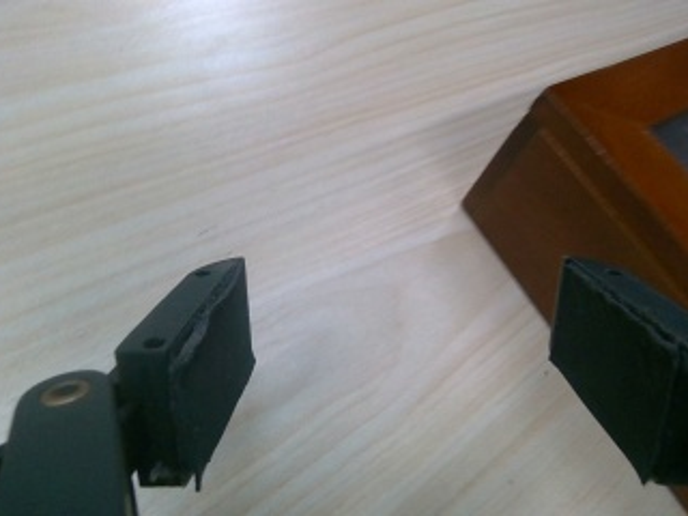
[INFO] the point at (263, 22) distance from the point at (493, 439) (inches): 8
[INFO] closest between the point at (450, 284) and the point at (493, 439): point at (493, 439)
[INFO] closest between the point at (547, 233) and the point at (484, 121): point at (547, 233)
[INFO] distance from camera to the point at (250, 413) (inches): 5
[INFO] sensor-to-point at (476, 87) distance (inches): 9
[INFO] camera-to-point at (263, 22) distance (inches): 8
